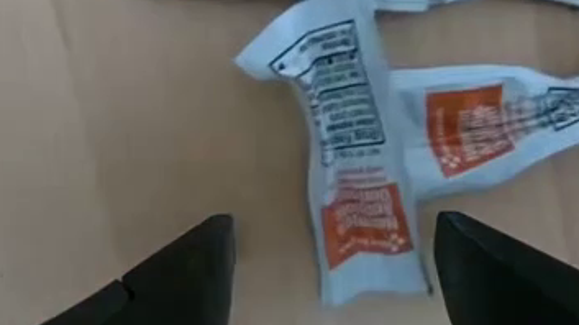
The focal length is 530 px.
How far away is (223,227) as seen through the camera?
9.7 centimetres

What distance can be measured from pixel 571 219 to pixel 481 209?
0.02 metres

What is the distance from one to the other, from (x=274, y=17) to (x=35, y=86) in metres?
0.05

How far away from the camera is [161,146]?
0.345 feet

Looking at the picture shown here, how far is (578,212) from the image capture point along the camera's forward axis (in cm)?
11.5

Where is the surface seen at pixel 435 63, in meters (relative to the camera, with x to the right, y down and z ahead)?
(0.029, -0.020, 0.108)

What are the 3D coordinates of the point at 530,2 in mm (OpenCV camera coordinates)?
(49, -32, 108)

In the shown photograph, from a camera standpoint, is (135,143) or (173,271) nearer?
(173,271)

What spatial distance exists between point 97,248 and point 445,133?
0.07m

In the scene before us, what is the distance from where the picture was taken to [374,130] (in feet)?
0.35

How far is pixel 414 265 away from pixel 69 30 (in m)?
0.08

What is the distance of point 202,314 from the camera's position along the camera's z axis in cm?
8.2

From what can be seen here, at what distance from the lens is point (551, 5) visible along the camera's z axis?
0.11 m

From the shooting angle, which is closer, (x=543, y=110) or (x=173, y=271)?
(x=173, y=271)

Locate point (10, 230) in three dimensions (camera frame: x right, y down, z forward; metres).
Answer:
(-0.055, 0.013, 0.105)

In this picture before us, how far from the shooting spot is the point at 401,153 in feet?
0.36

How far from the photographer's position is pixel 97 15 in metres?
0.10

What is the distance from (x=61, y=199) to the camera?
10.5 centimetres

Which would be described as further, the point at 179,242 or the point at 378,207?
the point at 378,207

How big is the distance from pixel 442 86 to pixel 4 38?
85mm

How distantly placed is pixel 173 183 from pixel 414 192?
1.93 inches
